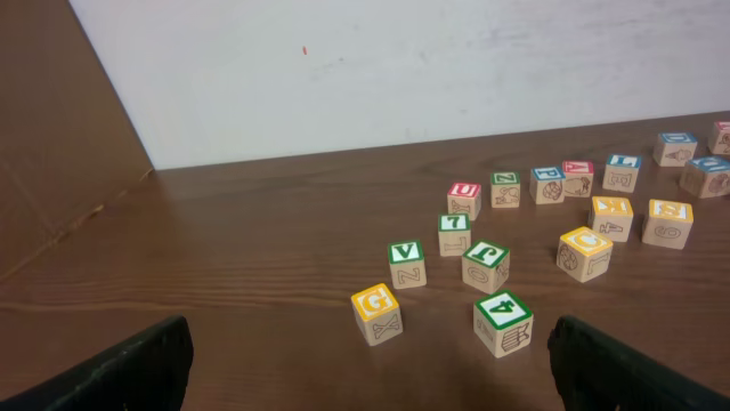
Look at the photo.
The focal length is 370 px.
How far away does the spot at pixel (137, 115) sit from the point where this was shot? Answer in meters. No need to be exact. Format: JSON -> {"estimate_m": 0.66}
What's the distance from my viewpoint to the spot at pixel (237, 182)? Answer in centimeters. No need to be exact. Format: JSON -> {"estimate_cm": 60}
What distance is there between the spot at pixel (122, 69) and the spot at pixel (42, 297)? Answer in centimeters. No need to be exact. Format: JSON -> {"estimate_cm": 39}
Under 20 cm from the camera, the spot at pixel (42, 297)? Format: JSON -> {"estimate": false}
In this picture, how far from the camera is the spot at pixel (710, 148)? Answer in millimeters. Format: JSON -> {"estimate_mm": 446}
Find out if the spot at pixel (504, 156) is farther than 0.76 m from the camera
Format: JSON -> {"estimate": false}
